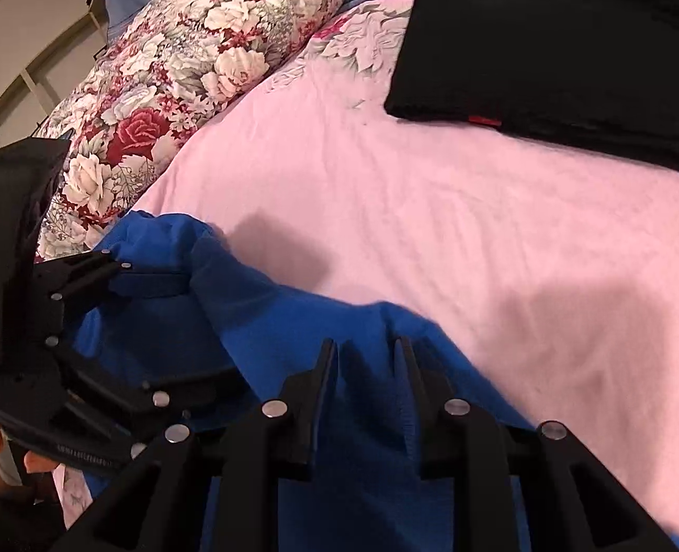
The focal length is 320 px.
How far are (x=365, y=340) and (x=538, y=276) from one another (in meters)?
0.09

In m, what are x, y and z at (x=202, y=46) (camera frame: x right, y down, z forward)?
(-0.181, -0.285, 0.302)

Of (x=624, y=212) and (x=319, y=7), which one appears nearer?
(x=624, y=212)

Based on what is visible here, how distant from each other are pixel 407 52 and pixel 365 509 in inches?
10.59

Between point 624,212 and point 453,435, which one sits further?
point 624,212

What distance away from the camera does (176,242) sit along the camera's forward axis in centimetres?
20.9

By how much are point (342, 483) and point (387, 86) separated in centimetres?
29.0

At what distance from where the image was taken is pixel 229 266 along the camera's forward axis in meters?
0.19

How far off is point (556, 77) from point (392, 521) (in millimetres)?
240

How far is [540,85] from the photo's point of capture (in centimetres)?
13.6

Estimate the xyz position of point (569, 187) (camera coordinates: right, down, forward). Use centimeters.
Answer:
(13.2, -5.1, 14.6)

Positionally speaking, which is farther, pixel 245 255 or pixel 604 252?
pixel 245 255

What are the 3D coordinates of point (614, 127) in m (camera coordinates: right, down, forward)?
(0.151, -0.082, 0.115)

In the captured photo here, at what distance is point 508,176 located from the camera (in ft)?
0.54

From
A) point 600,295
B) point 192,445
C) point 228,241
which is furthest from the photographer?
point 228,241

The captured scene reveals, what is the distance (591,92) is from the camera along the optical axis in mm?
117

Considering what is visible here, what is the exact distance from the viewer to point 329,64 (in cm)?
31.0

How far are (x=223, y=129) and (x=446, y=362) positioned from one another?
0.34 m

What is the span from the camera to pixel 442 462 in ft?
0.21

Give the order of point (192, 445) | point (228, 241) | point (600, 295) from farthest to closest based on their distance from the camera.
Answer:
point (228, 241) > point (600, 295) > point (192, 445)

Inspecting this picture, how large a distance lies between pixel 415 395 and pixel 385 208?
126mm

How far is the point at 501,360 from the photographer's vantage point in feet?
0.41

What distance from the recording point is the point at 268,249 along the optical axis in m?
0.21
